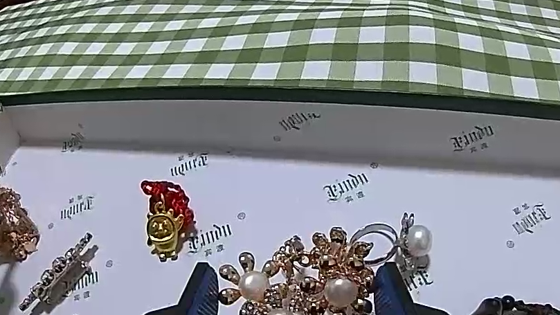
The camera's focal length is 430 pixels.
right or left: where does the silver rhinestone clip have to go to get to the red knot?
right
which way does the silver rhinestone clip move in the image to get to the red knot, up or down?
up
